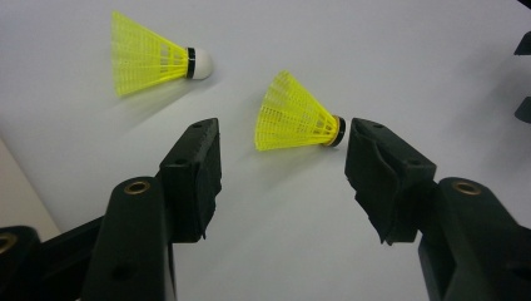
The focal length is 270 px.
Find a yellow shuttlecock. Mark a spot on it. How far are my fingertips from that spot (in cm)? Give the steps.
Where the fingertips would meet: at (277, 138), depth ≈ 10.8 cm
Yellow shuttlecock: at (296, 123), depth ≈ 21.0 cm
Forward = object depth - fingertip depth = 21.0 - 10.8 = 10.2 cm
Right of the fingertips ≈ 1.9 cm
Down from the fingertips ≈ -1.6 cm
Total distance = sqrt(forward^2 + right^2 + down^2) = sqrt(10.2^2 + 1.9^2 + (-1.6)^2) = 10.5 cm
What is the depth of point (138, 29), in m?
0.207
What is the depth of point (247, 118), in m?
0.242
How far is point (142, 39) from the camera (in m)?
0.205
